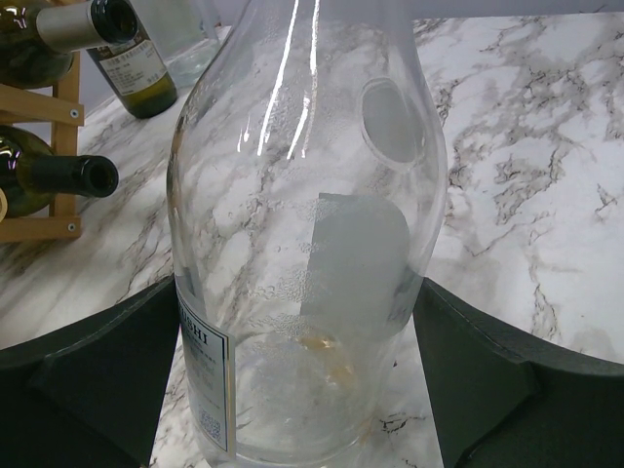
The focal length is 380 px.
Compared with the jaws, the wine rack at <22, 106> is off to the left.
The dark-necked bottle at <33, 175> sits 9.9 inches from the gripper's fingertips.
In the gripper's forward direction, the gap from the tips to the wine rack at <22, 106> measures 7.8 inches.
